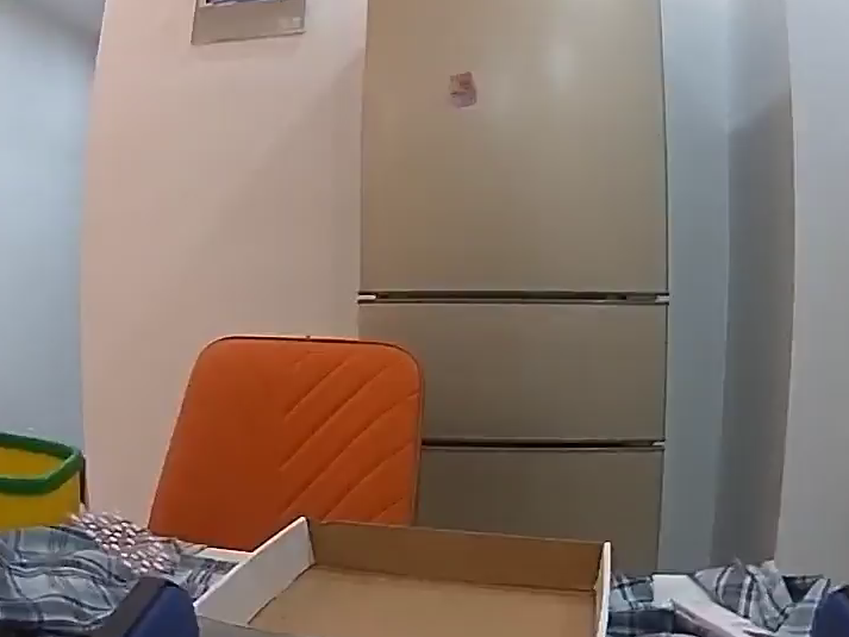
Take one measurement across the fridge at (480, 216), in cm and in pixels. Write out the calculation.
True size ≈ 51.7 cm
Opposite edges: (361, 214), (665, 221)
Apparent size = √((665 − 361)² + (221 − 214)²) = 304 px
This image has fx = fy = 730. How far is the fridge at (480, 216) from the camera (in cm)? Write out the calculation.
Distance from the camera = focal length × true size ÷ apparent size = 730 × 51.7 ÷ 304 = 124.1 cm
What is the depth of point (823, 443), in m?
1.297
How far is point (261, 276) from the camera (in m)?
1.754
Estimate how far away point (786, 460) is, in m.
1.305
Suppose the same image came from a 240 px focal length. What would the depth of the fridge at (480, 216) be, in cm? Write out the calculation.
Distance from the camera = focal length × true size ÷ apparent size = 240 × 51.7 ÷ 304 = 40.8 cm
